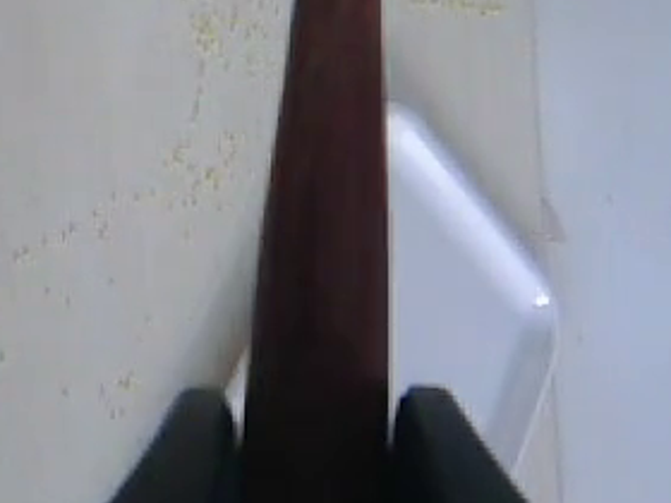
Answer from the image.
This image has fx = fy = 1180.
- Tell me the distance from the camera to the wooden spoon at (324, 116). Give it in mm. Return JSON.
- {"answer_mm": 109}
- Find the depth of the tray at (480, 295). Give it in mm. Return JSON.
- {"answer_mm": 532}
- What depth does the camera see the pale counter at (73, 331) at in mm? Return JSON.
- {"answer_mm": 357}
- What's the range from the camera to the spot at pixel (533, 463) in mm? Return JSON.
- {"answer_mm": 587}
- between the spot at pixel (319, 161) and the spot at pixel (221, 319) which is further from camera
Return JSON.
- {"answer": "spot at pixel (221, 319)"}
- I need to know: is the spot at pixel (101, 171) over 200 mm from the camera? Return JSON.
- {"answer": true}
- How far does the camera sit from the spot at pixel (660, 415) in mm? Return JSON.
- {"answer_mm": 568}
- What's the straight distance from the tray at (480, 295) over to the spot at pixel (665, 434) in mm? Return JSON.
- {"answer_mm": 118}
